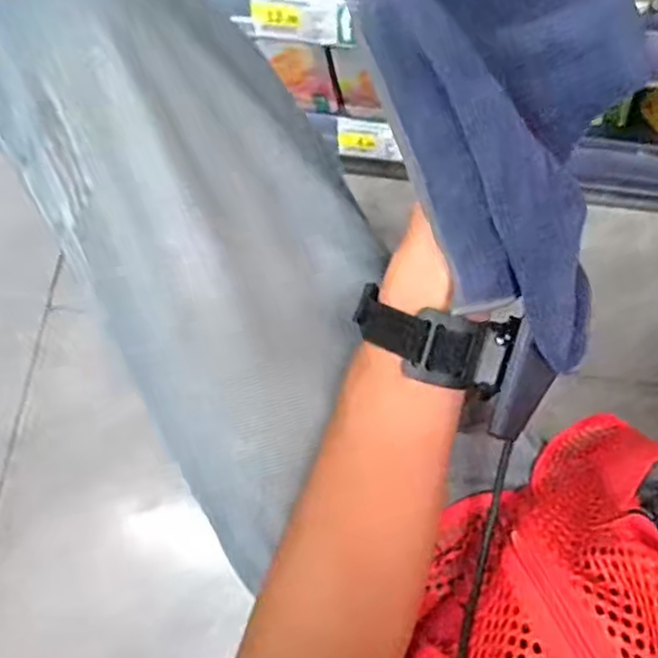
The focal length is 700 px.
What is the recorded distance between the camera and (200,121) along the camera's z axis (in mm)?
356

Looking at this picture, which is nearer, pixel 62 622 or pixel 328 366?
pixel 328 366

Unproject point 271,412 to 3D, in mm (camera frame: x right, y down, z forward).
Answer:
(-28, 44, 373)

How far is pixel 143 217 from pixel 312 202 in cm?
8.4

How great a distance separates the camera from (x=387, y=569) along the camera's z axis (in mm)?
345

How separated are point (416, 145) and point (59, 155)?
168mm

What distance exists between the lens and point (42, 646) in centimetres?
84.6

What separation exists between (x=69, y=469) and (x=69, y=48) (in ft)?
2.085

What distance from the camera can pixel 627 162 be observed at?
729 mm

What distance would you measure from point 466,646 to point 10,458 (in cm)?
67.6

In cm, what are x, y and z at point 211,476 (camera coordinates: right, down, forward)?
(-6.1, 8.1, 39.3)

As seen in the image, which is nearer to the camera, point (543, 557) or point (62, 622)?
point (543, 557)

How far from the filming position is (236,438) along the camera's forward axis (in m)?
0.379

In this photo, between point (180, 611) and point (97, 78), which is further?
point (180, 611)

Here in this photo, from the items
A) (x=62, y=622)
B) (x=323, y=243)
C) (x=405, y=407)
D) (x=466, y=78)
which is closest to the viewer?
(x=466, y=78)

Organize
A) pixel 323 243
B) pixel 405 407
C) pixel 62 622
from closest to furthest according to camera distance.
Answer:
pixel 405 407 < pixel 323 243 < pixel 62 622

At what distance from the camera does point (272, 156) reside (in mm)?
372

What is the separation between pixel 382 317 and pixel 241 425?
9.6cm

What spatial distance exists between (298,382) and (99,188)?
0.130 meters

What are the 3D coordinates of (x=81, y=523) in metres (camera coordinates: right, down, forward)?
(-0.285, 0.233, 0.877)

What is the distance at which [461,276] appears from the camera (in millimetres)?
322

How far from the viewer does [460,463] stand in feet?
1.347

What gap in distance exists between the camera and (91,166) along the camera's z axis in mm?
355
